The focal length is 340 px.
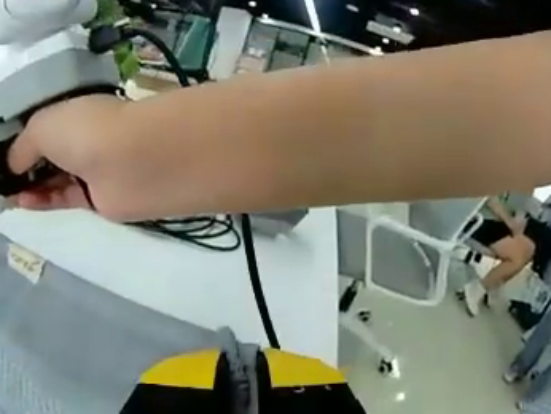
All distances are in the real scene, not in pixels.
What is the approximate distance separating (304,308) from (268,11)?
18.852 feet

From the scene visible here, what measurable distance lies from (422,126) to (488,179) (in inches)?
1.48

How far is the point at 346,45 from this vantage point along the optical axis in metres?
5.432

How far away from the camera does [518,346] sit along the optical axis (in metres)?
1.742

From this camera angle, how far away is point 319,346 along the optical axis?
0.315 meters

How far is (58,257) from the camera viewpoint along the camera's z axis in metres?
0.303

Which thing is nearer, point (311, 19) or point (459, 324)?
point (459, 324)

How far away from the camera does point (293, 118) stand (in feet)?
0.338

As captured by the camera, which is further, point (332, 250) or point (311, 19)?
point (311, 19)

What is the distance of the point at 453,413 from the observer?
117.6 centimetres

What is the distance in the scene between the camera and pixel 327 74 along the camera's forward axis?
0.105 metres

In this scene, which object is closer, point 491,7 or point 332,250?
point 332,250

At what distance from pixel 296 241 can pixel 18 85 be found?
1.430 ft

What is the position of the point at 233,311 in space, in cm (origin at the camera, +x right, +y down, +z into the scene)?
(-4.2, 10.6, 32.9)

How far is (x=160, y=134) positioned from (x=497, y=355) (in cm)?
228.9

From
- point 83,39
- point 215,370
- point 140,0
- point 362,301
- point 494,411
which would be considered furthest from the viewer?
point 140,0

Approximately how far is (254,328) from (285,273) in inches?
4.62

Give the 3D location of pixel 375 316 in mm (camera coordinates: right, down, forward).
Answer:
(551, 599, 1740)

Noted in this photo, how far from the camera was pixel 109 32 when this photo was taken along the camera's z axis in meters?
0.136

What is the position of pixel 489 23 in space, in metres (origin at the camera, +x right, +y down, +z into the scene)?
(3.099, -2.558, 3.554)

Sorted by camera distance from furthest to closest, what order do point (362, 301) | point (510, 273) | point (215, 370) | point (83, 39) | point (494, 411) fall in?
point (510, 273) > point (362, 301) > point (494, 411) > point (83, 39) > point (215, 370)

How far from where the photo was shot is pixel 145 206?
0.125 m

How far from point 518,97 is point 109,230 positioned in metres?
0.421
